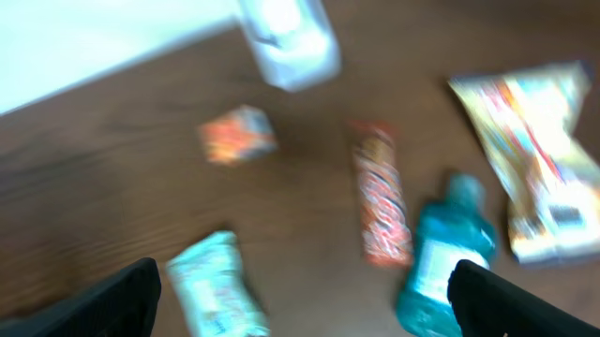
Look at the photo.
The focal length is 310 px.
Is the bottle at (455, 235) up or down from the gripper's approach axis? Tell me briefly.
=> It's down in the gripper's frame.
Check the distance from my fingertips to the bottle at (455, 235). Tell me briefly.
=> I estimate 28.2 cm.
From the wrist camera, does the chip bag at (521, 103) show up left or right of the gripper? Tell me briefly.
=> Right, that's it.
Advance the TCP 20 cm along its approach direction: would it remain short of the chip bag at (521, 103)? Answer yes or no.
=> yes
